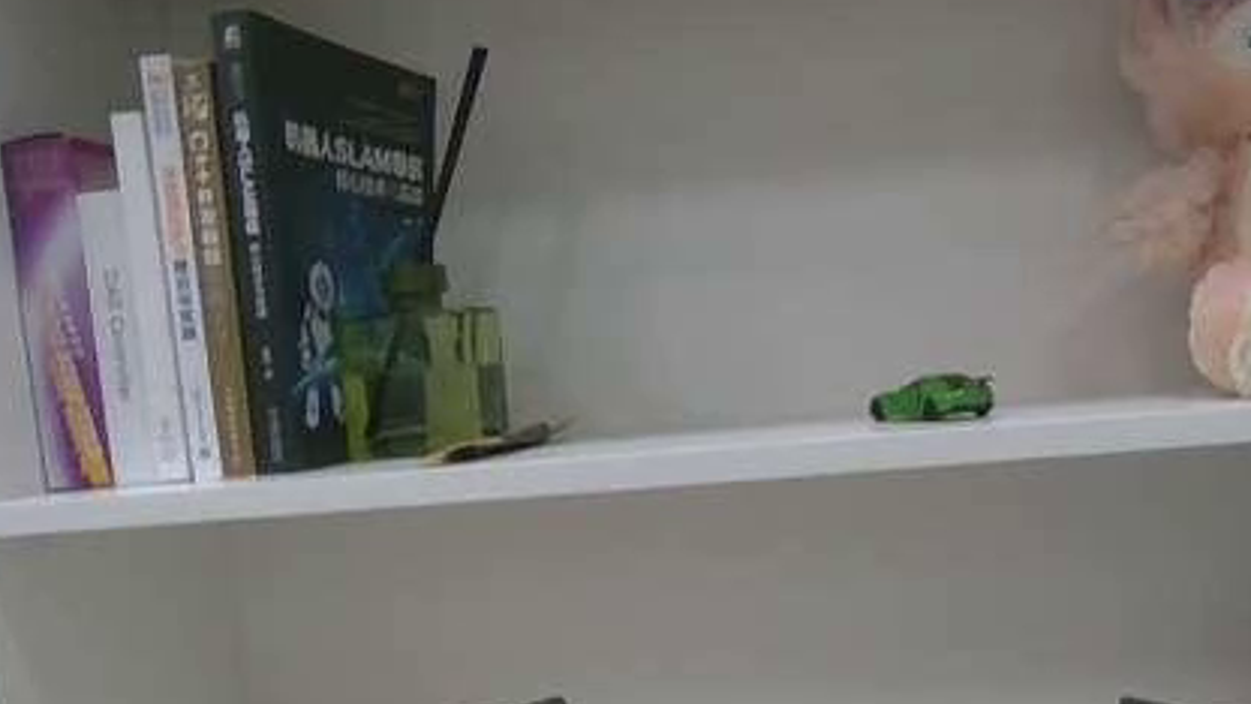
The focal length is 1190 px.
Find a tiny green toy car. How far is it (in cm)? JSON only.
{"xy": [942, 395], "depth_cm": 63.3}
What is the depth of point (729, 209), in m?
0.82
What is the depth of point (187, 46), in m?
0.84
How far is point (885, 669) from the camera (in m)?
0.84
